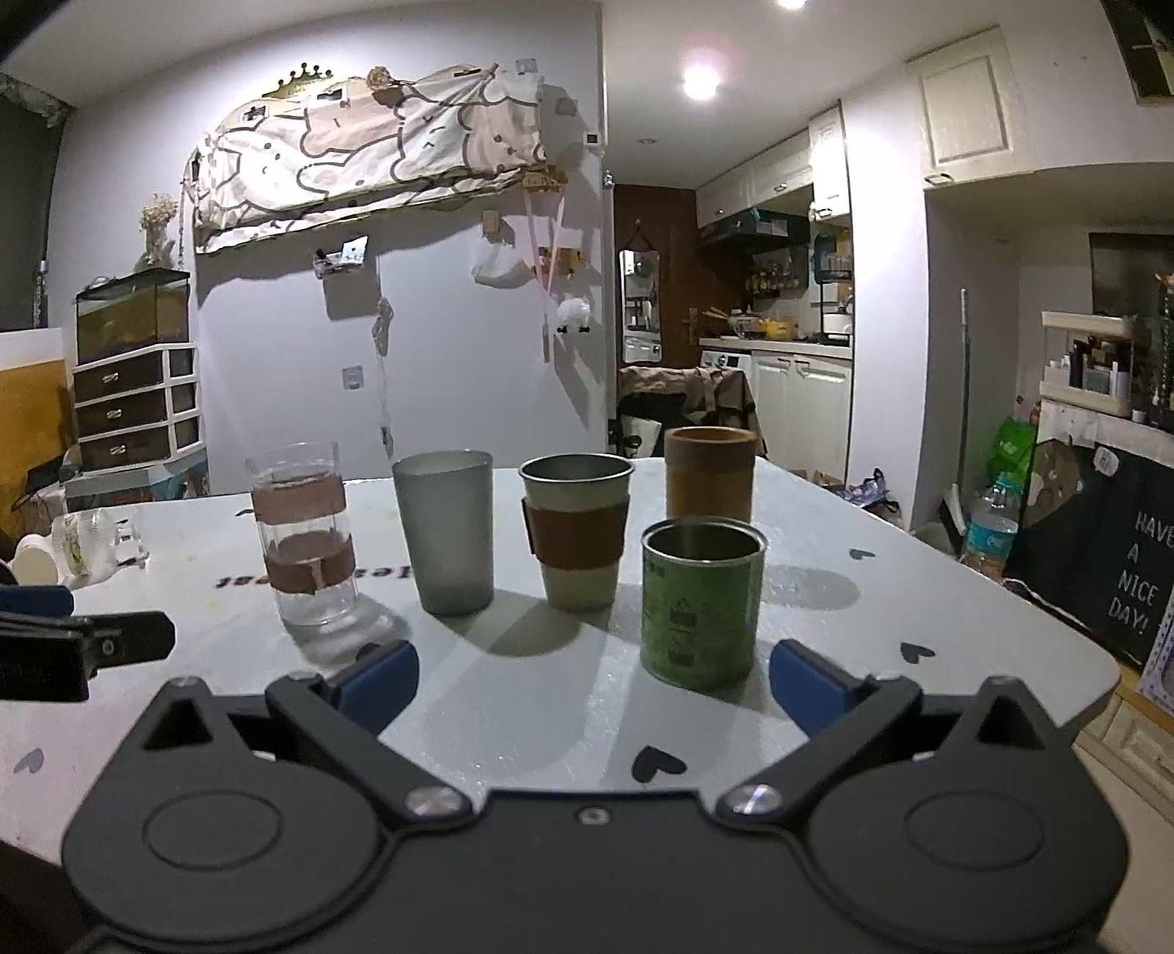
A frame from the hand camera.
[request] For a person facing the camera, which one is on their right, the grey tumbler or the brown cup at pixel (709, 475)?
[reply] the grey tumbler
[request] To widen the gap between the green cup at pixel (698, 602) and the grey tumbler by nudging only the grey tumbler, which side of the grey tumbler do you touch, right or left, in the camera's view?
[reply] right
